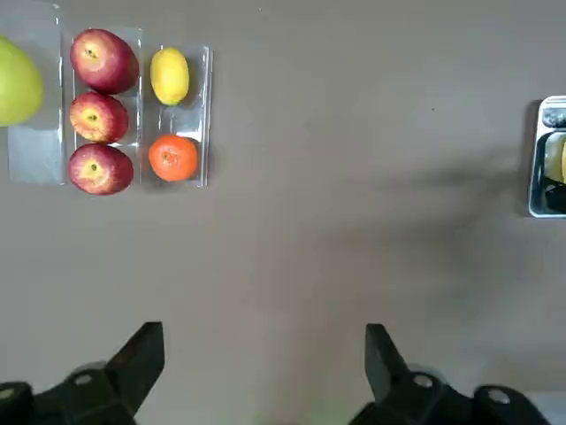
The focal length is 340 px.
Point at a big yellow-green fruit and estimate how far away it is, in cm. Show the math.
Position in the image: (20, 77)
Edges: (21, 50), (21, 121)
Apparent span = 121 - 50 = 71 px
True span ≈ 8.3 cm
Distance = focal length × true span / apparent span = 340 × 8.3 / 71 = 39.7 cm
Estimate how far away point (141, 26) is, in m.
0.571
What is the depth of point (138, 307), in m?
0.665
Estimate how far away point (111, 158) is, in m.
0.480
